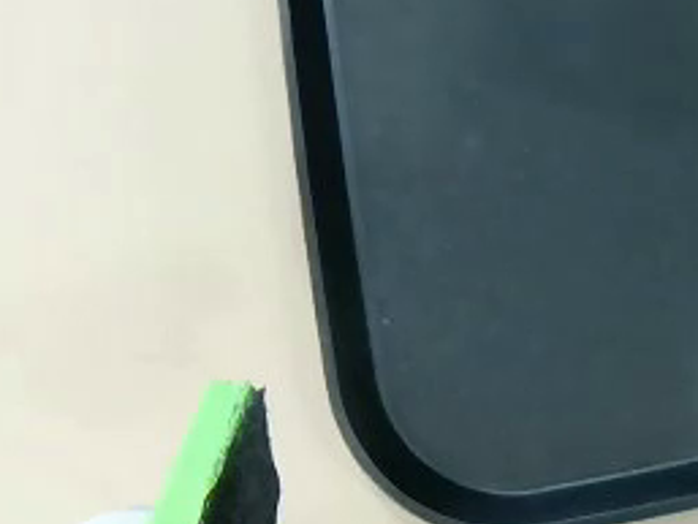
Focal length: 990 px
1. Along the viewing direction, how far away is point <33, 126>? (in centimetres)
About 38.9 centimetres.
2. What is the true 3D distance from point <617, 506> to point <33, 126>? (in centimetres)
About 26.6 centimetres.
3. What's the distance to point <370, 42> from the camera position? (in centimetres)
About 35.0 centimetres.
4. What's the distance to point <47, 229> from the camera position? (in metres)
About 0.379 metres.
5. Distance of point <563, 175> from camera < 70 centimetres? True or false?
True.
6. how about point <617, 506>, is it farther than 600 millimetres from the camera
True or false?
False.
